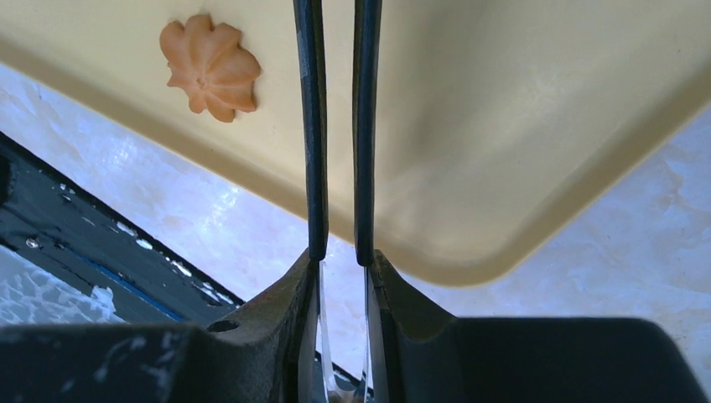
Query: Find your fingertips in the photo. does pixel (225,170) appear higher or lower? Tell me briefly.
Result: Pixel (225,170) is higher in the photo.
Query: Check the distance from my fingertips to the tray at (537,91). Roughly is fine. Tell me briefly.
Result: The gap from the gripper tips to the tray at (537,91) is around 0.10 m.
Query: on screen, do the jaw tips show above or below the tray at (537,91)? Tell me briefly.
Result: In the shot, the jaw tips are below the tray at (537,91).
